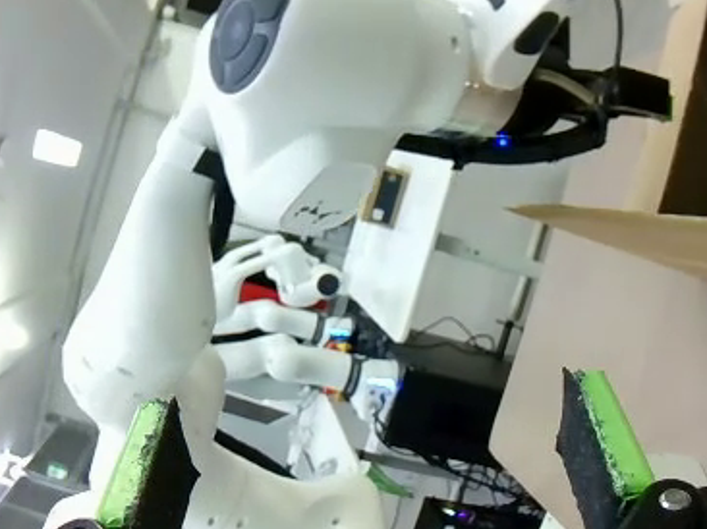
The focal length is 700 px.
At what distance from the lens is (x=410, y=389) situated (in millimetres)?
1924

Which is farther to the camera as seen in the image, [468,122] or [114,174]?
[114,174]

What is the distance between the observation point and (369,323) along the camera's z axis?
2.37 m

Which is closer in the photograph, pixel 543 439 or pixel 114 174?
pixel 543 439

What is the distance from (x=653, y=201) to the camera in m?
0.55

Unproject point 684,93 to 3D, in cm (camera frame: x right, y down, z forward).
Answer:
(27.7, -14.1, 53.4)

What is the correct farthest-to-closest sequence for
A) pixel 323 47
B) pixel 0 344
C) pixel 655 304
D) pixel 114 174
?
pixel 114 174, pixel 0 344, pixel 655 304, pixel 323 47

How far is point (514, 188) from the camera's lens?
3.27 metres

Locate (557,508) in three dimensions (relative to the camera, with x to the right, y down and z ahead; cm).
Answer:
(24.2, 29.1, 78.4)

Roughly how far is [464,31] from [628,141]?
553 millimetres

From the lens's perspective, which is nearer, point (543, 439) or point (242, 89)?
point (242, 89)

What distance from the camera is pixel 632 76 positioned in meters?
0.45

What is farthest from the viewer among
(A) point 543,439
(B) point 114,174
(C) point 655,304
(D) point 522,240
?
(B) point 114,174

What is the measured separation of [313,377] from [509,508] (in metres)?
0.81

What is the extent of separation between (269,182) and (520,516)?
2.01m

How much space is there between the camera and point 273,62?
343 millimetres

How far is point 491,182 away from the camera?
360.1cm

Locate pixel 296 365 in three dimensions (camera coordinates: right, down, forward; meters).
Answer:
(-0.155, 0.278, 1.920)

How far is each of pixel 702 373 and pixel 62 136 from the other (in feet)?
13.01

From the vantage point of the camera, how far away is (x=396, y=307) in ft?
6.45

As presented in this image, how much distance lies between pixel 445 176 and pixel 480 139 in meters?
1.41

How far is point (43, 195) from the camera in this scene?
383.9 cm

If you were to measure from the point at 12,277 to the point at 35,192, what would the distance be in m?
0.50
